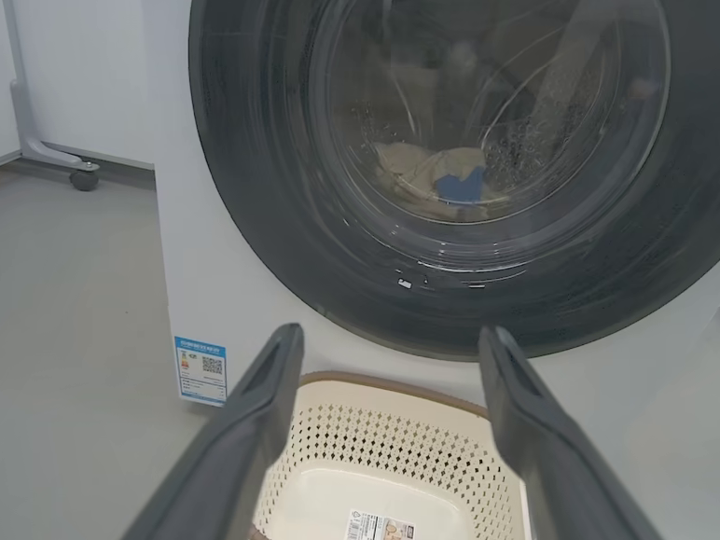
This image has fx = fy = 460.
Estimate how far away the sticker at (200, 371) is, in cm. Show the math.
Real span ≈ 6.5 cm
Opposite edges: (178, 371), (226, 371)
Span in pixels = 226 − 178 = 48 px
Distance from the camera = focal length × real span / span in pixels = 460 × 6.5 / 48 = 62.3 cm
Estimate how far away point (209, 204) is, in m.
0.461
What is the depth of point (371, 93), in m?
0.424
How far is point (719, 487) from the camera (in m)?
0.680
